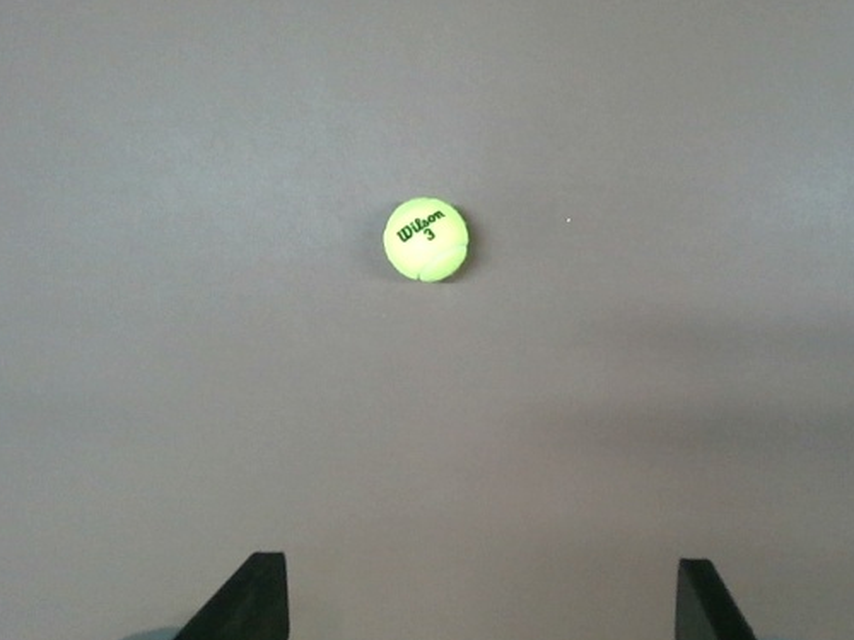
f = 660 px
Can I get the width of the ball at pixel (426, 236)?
about 2.7 inches
